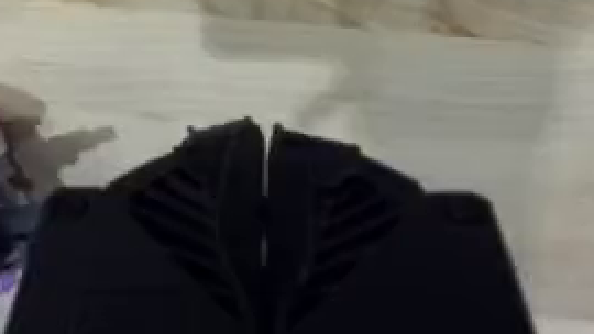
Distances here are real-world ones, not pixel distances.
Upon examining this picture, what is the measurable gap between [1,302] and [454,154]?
8.14 inches

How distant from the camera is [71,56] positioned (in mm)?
291

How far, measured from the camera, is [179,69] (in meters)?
0.30

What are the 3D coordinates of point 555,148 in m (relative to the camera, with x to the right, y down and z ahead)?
(0.103, -0.008, 0.327)

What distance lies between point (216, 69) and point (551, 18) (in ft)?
0.41

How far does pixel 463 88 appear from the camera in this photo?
0.31m

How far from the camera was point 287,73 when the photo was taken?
30.0 cm

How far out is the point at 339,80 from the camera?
30.4cm

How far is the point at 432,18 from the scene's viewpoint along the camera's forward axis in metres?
0.29

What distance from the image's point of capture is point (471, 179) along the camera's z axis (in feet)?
1.09

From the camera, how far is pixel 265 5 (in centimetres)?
28.4

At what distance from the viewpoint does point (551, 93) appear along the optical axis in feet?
1.02

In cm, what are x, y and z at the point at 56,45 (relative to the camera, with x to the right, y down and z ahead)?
(-8.8, -4.5, 28.8)

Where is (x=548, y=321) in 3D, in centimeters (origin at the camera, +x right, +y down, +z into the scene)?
(11.5, 7.0, 38.4)

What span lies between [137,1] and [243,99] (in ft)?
0.18

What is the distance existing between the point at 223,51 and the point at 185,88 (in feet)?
0.07
